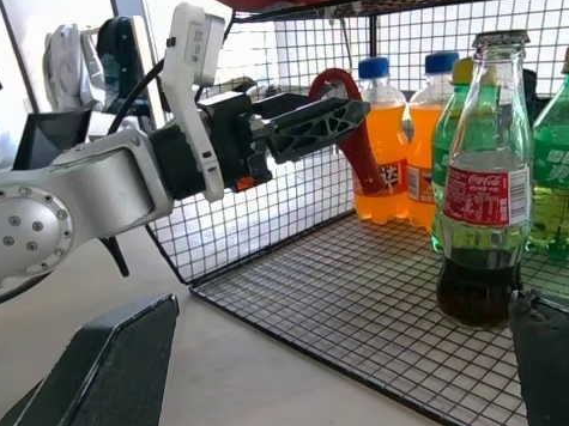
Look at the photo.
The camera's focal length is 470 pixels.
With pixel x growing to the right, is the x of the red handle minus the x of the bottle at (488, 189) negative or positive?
negative
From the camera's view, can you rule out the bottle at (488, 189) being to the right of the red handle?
no
